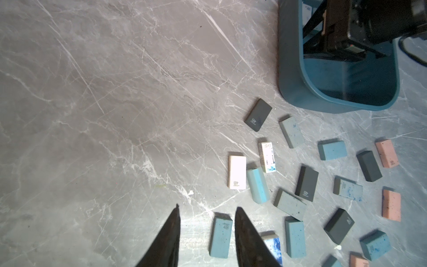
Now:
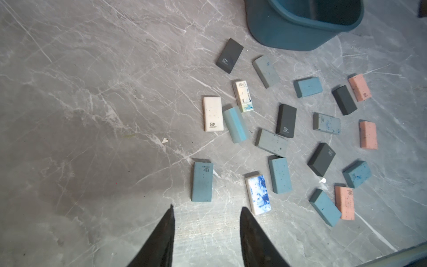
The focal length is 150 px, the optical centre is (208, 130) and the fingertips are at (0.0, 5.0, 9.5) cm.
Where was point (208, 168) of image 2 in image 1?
[228, 225]
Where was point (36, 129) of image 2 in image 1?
[86, 173]
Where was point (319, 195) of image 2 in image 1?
[333, 264]
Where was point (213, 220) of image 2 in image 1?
out of view
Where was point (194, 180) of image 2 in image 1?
[214, 235]
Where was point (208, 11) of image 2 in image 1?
[242, 69]
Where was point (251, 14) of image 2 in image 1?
[282, 77]
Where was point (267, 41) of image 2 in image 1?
[295, 102]
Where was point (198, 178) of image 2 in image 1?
[217, 234]
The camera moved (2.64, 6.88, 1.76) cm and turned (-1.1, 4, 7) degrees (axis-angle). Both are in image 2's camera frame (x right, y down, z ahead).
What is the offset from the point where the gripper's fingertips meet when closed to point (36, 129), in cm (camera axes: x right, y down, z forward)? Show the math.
Same point in image 1: (86, 173)
Lens distortion: small
With the camera's turn undone = (86, 173) rotated by (1.1, -4, -7) degrees = (75, 188)
Parallax in y = 188 - 129 = 59 px
Pixels from centre = 188 - 130 = 58 px
Depth = (focal length * move down - pixels from centre * move ahead) / parallax = (150 * 6.88 - 58 * 1.76) / 59 = (1032 - 102.08) / 59 = 929.92 / 59 = 15.8 cm
Right of the camera = (x - centre x) * depth / focal length = (36 - 208) * 15.8 / 150 = -18.1 cm
Down from the camera = (y - centre y) * depth / focal length = (129 - 130) * 15.8 / 150 = -0.1 cm
Offset = (right, down, depth) - fingertips = (-18.1, -0.1, 15.8) - (0.0, 5.0, 9.5) = (-18.1, -5.1, 6.3) cm
Between the fingers? no
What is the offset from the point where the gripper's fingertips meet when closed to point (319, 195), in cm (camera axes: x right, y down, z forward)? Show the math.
Same point in image 1: (333, 264)
Lens distortion: small, but non-square pixels can throw off triangulation
Depth: about 21.9 cm
Right of the camera: about 16.3 cm
Down from the camera: about 8.8 cm
Offset = (right, down, depth) - fingertips = (16.3, 8.8, 21.9) - (0.0, 5.0, 9.5) = (16.3, 3.8, 12.4) cm
Between the fingers? no
